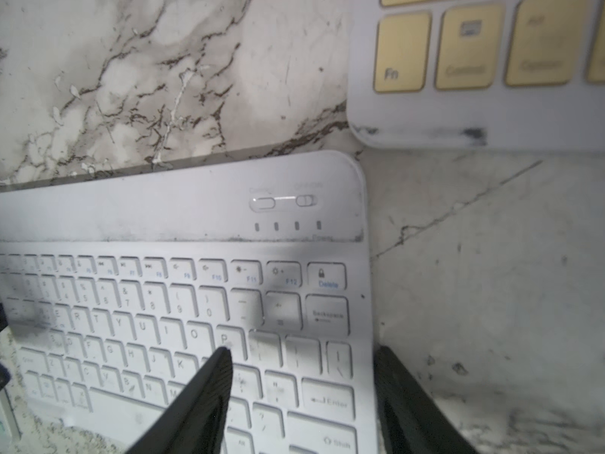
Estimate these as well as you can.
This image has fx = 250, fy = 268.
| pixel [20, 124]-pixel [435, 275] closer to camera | pixel [435, 275] |
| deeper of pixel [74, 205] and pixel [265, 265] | pixel [74, 205] |
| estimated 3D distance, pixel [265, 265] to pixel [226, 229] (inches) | 0.8 |
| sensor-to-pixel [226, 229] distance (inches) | 4.1 |
